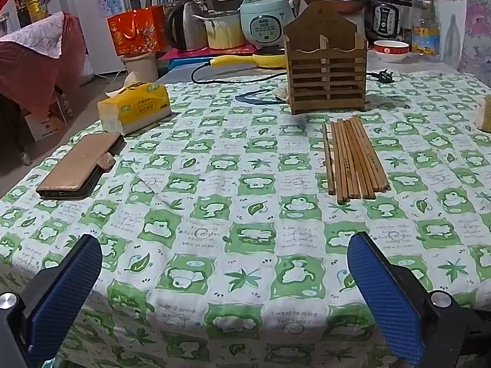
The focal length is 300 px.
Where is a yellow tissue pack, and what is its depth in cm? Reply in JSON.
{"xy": [144, 103], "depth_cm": 54.7}
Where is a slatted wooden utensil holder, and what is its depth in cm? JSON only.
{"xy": [324, 48], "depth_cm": 49.3}
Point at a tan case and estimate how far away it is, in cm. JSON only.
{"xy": [78, 172], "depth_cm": 39.7}
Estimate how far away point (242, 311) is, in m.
0.211
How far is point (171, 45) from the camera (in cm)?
122.5
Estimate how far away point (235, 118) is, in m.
0.547
